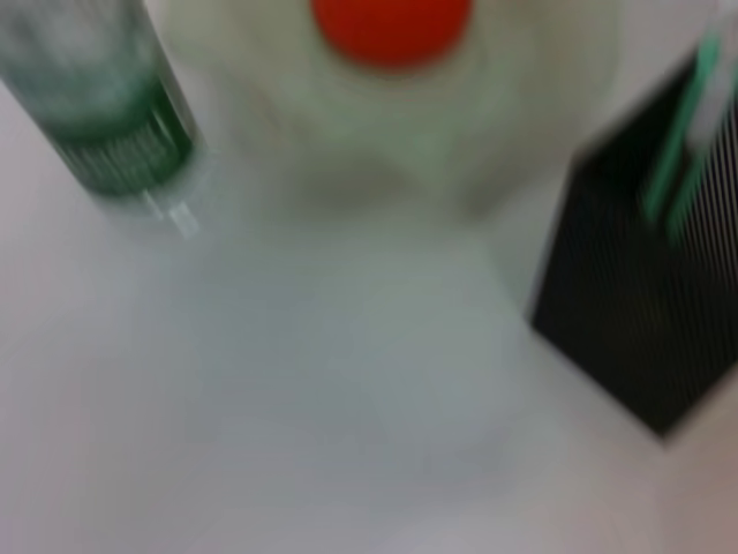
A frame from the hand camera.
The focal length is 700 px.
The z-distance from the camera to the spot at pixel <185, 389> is 30.7 cm.
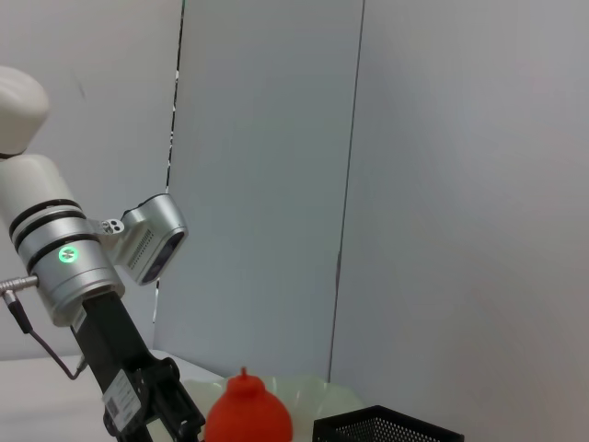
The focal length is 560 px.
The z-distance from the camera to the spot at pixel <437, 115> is 68.4 cm.
